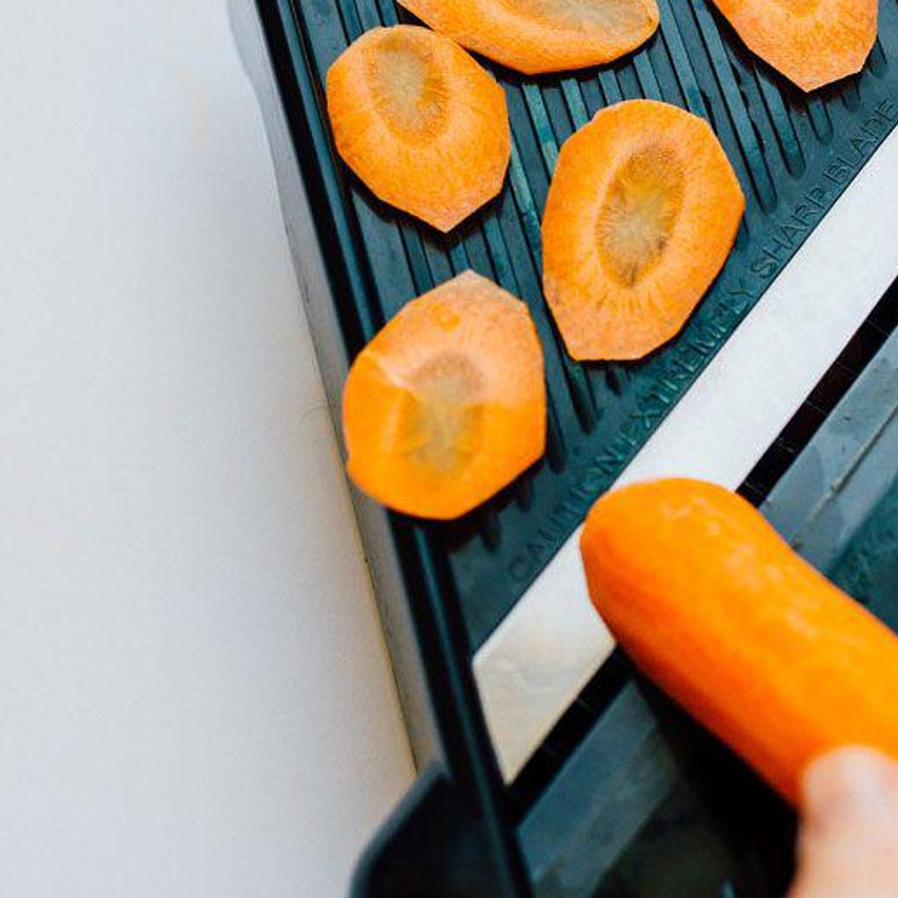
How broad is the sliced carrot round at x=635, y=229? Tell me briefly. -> Maybe 27 mm.
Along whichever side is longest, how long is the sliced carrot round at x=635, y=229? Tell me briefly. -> Around 38 mm, longest side.
